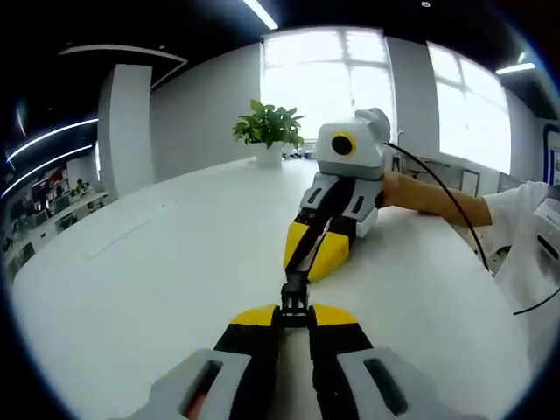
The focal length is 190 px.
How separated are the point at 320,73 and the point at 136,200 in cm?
248.0

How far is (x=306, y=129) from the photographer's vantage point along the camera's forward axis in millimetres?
2202

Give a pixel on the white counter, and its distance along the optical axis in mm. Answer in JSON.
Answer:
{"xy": [131, 262], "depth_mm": 171}

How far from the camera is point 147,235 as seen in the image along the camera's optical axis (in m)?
0.242

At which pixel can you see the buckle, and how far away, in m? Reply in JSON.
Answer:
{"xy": [296, 296], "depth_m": 0.123}

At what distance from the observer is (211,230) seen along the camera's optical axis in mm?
254

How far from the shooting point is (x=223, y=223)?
274mm

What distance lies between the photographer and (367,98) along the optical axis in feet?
6.009

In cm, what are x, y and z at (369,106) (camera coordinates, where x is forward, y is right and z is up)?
(186.5, 104.1, 143.8)

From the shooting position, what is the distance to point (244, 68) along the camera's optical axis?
1899 mm

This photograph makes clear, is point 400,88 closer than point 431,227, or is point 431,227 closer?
point 431,227

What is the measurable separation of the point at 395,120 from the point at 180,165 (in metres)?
3.292

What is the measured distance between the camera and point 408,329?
3.66 inches

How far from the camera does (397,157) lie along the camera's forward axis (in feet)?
6.404

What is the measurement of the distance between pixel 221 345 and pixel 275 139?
35.47 inches

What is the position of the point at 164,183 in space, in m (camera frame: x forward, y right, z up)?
(0.728, -0.588, 0.173)

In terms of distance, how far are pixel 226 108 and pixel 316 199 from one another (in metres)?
2.665

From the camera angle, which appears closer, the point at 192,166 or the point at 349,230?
the point at 349,230

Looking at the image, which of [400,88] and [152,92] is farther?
[152,92]
